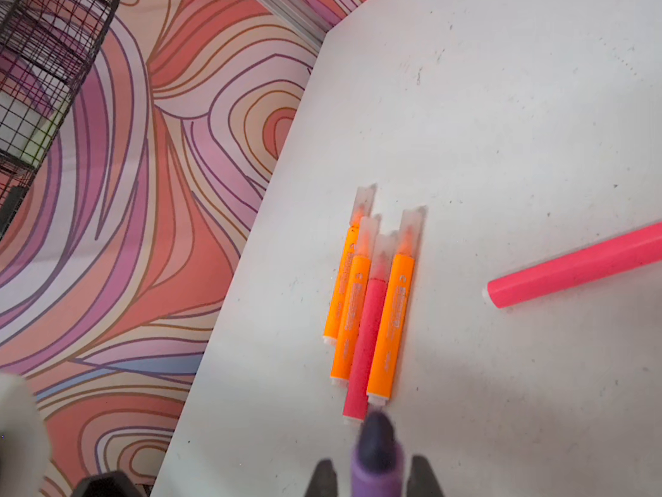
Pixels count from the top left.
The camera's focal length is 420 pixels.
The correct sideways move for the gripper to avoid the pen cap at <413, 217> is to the left.
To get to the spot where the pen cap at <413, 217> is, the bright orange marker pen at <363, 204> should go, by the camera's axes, 4.0 cm to the right, 1.4 cm down and 6.1 cm back.
